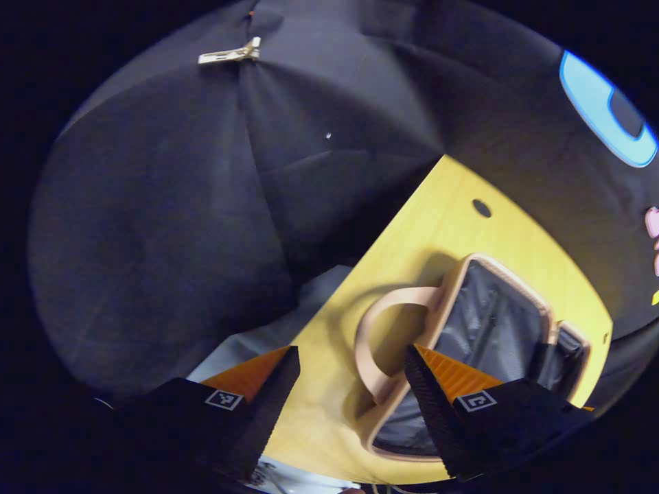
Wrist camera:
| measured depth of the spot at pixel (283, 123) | 35 cm |
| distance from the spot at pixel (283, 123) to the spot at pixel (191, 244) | 31 cm |
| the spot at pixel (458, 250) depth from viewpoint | 34 cm |
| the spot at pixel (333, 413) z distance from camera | 19 cm |
